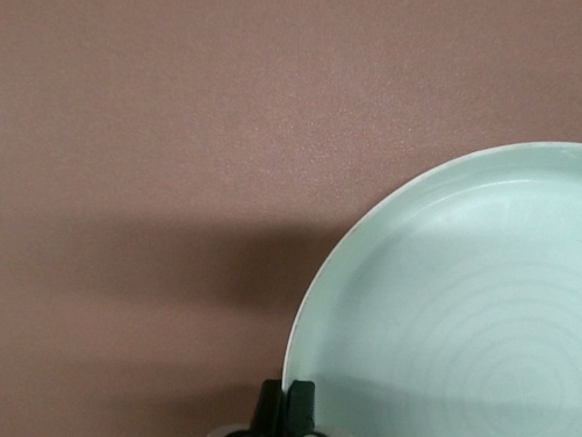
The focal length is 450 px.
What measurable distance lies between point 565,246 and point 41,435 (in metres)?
0.209

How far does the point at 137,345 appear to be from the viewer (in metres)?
0.171

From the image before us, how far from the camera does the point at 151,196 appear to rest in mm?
169

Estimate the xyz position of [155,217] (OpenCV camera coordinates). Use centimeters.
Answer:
(-5.0, 0.0, 16.9)

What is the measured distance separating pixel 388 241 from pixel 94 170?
110 mm

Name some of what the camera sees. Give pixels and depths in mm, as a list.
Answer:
- green plate (509,316): 160 mm

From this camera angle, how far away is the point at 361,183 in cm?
16.4

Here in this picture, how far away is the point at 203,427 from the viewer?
0.562 ft

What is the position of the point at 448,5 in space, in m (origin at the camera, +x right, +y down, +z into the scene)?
(0.056, -0.076, 0.160)

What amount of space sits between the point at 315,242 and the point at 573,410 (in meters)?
0.116

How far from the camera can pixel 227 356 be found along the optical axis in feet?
0.556

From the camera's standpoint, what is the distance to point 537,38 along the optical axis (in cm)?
15.8

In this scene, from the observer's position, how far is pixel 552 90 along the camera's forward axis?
0.159 m

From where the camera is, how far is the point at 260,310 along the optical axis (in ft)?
0.552
